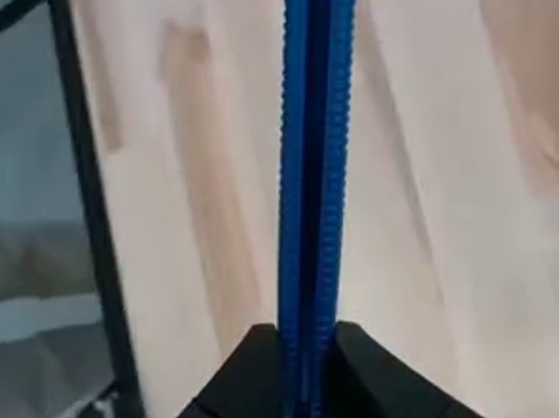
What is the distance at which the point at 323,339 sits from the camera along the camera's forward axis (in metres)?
0.100

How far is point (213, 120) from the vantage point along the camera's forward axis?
0.333 m

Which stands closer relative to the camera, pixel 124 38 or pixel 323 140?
pixel 323 140

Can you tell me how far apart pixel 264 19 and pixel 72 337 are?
3.116 feet

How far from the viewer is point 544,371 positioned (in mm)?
240

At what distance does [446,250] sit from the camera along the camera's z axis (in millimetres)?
263

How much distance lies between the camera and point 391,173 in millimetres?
278

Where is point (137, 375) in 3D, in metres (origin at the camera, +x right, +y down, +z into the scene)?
(-0.084, 0.099, 0.357)

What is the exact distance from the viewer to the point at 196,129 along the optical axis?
0.339 meters

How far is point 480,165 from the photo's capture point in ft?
0.844

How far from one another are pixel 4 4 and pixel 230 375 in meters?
2.119

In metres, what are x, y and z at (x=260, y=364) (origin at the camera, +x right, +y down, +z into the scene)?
(-0.003, 0.022, 0.086)

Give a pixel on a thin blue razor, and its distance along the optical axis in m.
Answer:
(313, 163), 0.092 m

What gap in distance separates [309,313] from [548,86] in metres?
0.188

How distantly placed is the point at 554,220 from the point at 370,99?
0.095 m

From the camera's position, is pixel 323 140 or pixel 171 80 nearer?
pixel 323 140

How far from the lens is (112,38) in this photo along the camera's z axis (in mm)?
376

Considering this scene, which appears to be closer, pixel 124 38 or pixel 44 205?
pixel 124 38
